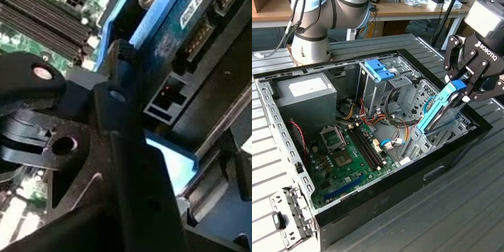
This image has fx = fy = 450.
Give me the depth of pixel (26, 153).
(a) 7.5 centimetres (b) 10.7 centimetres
b
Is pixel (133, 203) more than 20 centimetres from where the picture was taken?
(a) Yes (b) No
b
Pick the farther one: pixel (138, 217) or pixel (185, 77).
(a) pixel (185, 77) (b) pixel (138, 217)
a
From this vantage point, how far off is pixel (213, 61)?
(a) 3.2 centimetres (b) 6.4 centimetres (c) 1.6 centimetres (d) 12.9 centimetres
d
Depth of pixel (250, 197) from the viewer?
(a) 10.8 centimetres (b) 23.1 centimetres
a
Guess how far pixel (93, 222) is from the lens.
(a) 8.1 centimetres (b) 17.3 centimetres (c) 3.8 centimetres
a
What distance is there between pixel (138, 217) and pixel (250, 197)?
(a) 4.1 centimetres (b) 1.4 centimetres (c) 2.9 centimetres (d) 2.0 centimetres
a
